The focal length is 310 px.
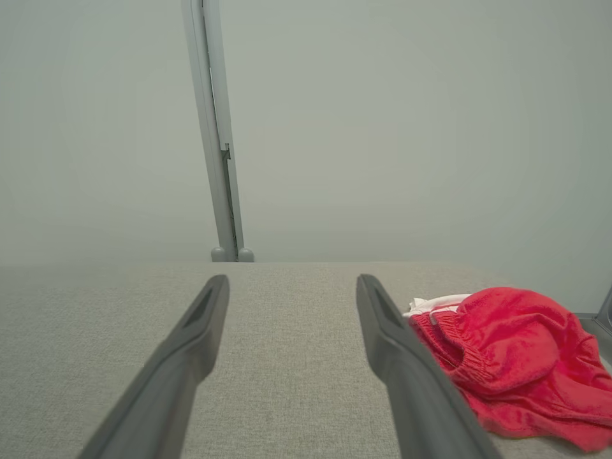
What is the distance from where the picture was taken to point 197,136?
71.1 cm

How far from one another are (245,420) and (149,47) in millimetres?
714

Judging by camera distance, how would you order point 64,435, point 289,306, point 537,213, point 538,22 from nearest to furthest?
point 64,435 → point 289,306 → point 538,22 → point 537,213

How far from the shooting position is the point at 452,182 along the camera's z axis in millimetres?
735

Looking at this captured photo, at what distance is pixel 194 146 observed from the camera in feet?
2.359

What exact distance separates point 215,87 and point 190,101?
0.065m

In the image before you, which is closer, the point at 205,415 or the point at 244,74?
the point at 205,415

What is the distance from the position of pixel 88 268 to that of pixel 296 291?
1.129 feet

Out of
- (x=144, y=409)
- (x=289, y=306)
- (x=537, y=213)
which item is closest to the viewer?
(x=144, y=409)

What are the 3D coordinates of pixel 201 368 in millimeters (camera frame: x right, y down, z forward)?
(-27, 35, 76)

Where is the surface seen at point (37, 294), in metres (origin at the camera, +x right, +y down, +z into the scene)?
(-0.368, 0.088, 0.396)

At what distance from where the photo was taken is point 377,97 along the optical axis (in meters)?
0.669

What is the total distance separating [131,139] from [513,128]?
82.9 centimetres

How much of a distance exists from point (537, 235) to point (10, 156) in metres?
1.286

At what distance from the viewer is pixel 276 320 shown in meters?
0.345

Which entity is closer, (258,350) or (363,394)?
(363,394)

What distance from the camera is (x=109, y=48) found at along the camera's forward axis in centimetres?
63.9

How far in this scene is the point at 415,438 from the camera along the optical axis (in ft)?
0.195

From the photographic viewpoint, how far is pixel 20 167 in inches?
28.65

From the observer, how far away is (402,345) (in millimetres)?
76

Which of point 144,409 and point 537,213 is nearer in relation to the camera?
point 144,409

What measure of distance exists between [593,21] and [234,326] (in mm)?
822

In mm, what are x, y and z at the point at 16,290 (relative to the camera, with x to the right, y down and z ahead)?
(-413, 85, 408)
